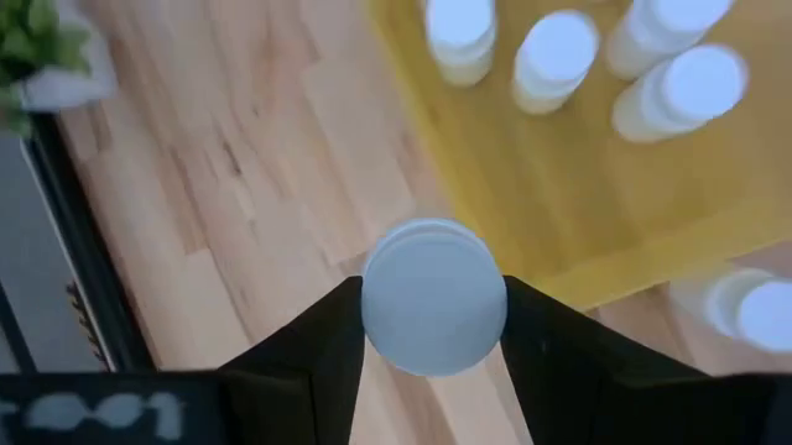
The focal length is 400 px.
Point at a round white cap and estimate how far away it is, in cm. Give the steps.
Pixel: (433, 304)
Opposite edges: (433, 219), (433, 375)
Apparent span = 375 - 219 = 156 px
Real span: about 3.9 cm
Distance = focal length * real span / apparent span = 400 * 3.9 / 156 = 10.0 cm
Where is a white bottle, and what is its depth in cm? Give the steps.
Pixel: (557, 51)
Opposite edges: (522, 43), (582, 80)
Apparent span = sqrt((582 - 522)^2 + (80 - 43)^2) = 70 px
Real span: about 3.7 cm
Distance = focal length * real span / apparent span = 400 * 3.7 / 70 = 21.1 cm
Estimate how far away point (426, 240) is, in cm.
9.5
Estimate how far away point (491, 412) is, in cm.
29.4
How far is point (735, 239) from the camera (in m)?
0.209
